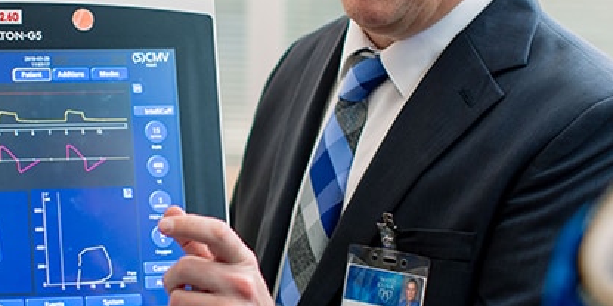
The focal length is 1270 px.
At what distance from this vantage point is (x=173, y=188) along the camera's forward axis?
5.09 ft

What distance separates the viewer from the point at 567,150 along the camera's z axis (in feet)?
5.31

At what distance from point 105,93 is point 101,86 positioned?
0.01 m

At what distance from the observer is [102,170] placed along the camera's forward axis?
1.53 meters

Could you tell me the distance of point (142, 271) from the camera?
1529mm

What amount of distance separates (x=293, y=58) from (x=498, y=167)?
0.55 metres

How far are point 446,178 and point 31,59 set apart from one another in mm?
548

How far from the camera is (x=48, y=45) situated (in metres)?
1.53

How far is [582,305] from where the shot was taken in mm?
745

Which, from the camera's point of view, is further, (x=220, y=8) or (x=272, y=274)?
(x=220, y=8)

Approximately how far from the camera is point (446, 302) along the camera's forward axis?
5.29 ft

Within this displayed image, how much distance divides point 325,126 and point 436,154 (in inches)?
9.7

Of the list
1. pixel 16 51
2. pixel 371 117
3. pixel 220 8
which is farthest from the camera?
pixel 220 8

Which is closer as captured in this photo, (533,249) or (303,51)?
(533,249)

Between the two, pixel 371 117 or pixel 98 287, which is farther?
pixel 371 117

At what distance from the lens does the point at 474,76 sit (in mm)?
1712

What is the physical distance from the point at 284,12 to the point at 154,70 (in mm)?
2154

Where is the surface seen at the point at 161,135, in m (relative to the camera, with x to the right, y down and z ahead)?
(-0.18, -0.02, 1.55)

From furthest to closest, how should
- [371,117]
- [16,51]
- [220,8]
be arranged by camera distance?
1. [220,8]
2. [371,117]
3. [16,51]

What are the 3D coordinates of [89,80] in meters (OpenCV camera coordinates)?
(-0.27, -0.09, 1.54)

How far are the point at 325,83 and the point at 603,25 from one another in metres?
1.83

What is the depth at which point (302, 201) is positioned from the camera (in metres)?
1.81

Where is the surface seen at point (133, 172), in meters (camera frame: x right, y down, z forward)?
(-0.21, 0.02, 1.54)
